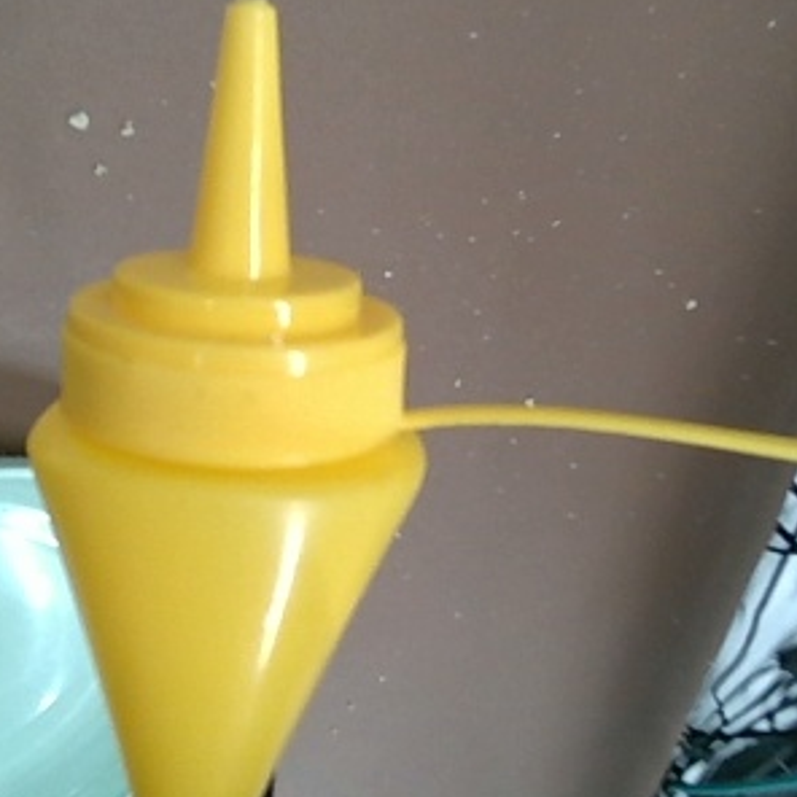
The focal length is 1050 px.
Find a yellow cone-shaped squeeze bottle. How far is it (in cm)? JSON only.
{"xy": [224, 459], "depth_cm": 10.5}
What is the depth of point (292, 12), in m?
0.270
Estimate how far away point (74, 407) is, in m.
0.110
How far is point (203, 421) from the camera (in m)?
0.105
